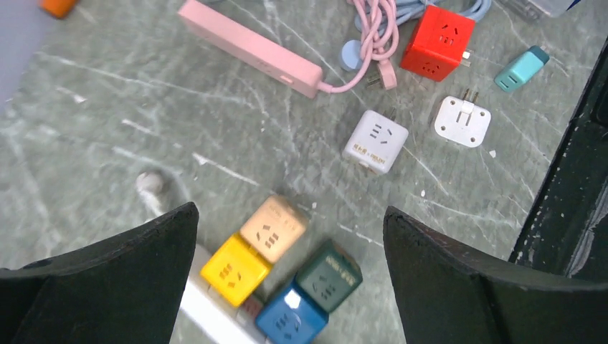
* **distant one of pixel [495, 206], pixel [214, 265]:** Pixel [495, 206].
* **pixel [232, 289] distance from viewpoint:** 34.0cm.
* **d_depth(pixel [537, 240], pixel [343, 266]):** 5.3cm.
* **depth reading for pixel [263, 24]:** 42.7cm.
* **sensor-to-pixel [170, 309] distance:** 11.7cm.
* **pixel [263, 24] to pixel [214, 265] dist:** 32.3cm.
